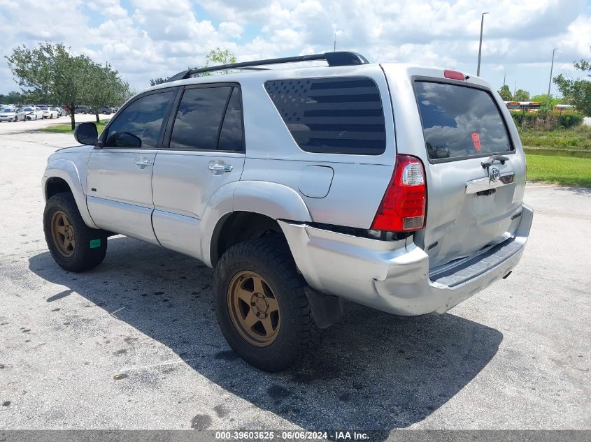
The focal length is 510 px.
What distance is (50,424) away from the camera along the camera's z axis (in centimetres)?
271

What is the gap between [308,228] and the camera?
9.34 feet

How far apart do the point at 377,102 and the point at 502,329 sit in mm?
2225

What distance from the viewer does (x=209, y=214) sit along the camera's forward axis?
3.46 meters

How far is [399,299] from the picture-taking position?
105 inches

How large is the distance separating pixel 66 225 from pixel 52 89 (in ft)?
96.5

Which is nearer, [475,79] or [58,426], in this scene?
[58,426]

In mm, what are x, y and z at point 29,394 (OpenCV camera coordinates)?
(-1567, 1020, 2979)

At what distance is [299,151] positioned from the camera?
9.86 ft

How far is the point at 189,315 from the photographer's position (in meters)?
4.14

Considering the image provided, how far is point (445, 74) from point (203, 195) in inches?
70.1

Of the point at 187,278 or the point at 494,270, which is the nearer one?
the point at 494,270

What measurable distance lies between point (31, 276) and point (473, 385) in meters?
4.23

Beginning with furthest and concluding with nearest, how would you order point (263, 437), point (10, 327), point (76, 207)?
point (76, 207)
point (10, 327)
point (263, 437)

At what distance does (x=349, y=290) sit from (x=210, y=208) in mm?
1192

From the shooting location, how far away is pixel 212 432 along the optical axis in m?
2.64

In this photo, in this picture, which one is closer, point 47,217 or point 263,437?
point 263,437

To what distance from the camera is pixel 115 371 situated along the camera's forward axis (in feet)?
10.6

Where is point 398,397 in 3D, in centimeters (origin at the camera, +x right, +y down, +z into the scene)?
(61, 104, 298)

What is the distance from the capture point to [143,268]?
5.36 metres

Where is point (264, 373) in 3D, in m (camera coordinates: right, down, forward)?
(-0.20, 0.98, 3.24)

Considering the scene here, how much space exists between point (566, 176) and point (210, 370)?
12.3m

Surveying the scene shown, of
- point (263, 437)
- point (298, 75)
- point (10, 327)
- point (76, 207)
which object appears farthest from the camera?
point (76, 207)
